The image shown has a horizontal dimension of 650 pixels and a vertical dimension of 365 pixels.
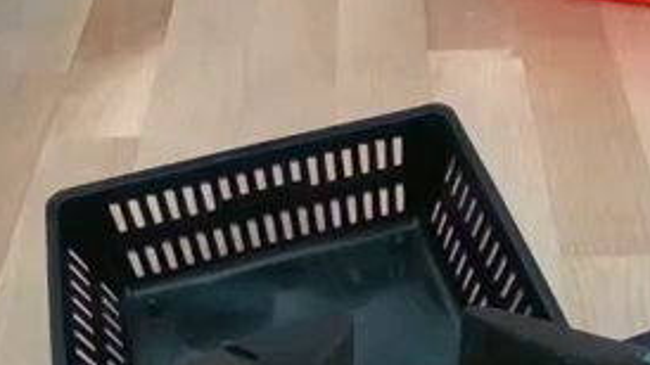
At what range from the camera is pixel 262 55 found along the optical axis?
409mm

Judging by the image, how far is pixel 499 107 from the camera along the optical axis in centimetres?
37.5

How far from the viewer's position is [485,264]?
10.91 inches

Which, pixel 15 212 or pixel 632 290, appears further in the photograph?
pixel 15 212

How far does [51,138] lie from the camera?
14.82 inches

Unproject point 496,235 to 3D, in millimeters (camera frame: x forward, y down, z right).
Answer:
(265, 19, 60)

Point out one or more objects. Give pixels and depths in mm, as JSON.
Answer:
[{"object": "black basket", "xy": [285, 261], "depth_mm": 316}]

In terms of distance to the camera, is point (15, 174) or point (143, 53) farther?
point (143, 53)

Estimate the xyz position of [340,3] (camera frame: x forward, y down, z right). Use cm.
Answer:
(43.6, -10.0, 0.9)

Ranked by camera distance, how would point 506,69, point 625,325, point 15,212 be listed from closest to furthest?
point 625,325, point 15,212, point 506,69

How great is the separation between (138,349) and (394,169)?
0.401 feet

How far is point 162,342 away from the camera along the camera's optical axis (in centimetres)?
29.8

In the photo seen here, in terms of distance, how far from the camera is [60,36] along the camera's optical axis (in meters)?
0.428

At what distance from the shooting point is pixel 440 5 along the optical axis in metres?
0.430

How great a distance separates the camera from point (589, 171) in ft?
1.136

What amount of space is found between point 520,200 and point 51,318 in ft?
0.656

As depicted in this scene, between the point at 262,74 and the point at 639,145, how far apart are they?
0.188 meters

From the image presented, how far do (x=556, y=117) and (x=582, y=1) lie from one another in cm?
9.6
